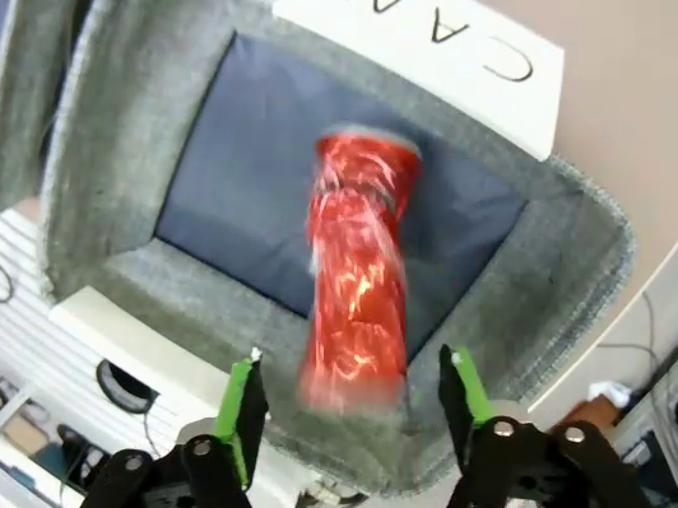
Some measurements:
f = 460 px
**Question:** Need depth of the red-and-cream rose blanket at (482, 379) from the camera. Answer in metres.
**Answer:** I can't answer that: there isn't a red-and-cream rose blanket in the photo.

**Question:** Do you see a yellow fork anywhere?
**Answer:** no

**Question:** Estimate the distance from the camera to the CAN basket at (93, 161). Answer in metres.
**Answer:** 0.259 m

